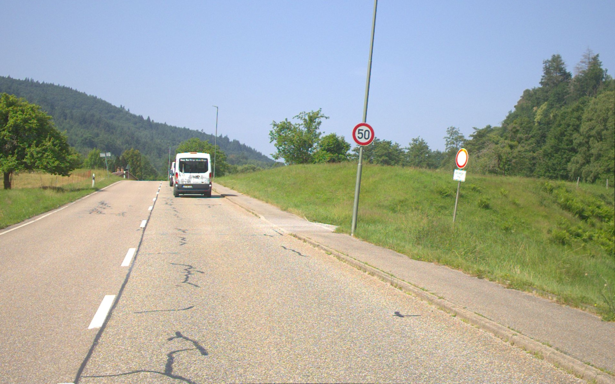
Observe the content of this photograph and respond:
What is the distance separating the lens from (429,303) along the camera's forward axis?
519 inches

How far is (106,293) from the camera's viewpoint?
1404cm

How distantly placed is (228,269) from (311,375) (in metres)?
9.04

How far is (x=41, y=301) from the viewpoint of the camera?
13.2 m

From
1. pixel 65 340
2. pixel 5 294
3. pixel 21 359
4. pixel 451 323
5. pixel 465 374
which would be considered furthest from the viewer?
pixel 5 294

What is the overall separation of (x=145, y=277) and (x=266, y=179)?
5608 cm

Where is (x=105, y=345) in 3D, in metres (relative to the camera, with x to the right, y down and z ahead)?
(-1.79, 1.40, 9.86)

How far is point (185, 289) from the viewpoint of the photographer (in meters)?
14.6

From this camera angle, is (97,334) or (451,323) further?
(451,323)

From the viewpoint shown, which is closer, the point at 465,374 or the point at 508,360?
the point at 465,374

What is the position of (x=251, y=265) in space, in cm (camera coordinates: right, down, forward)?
(-90, 128, 1824)

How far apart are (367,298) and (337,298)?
38 cm

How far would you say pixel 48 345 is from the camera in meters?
9.83

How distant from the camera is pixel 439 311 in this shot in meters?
12.5

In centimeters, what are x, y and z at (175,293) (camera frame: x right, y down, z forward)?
(-166, 134, 1408)

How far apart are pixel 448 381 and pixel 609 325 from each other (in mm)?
3594

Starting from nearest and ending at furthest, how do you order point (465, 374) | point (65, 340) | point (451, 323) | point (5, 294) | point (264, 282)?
point (465, 374), point (65, 340), point (451, 323), point (5, 294), point (264, 282)

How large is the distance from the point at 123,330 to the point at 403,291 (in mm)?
4972

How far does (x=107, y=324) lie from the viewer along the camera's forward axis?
11.2 m

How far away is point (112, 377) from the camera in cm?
827

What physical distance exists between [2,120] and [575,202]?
35688 millimetres

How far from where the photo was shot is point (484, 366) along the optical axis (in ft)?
29.0

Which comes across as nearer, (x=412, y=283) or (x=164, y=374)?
(x=164, y=374)
